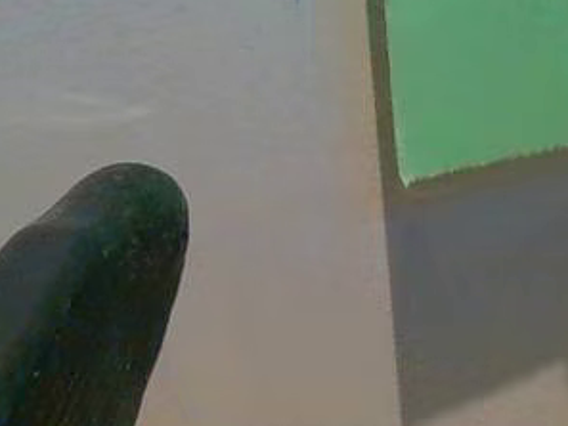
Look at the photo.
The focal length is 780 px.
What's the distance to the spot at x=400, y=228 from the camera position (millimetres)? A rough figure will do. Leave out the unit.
435

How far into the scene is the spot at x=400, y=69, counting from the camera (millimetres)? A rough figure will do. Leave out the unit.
348

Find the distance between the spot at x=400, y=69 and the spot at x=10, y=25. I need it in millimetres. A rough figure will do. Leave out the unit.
173

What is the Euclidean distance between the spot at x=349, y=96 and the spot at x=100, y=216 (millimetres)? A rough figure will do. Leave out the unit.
303

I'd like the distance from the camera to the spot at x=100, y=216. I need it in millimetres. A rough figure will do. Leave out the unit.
83

